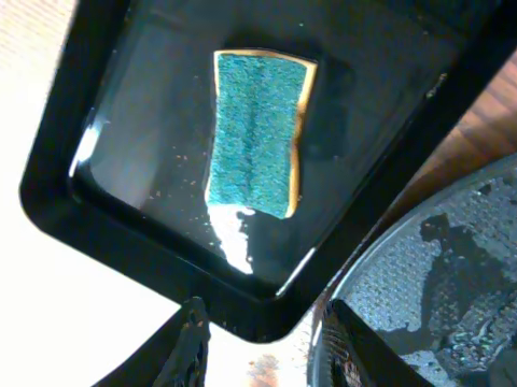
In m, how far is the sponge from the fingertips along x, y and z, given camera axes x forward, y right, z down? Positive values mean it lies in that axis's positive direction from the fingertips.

(0.092, 0.000, -0.095)

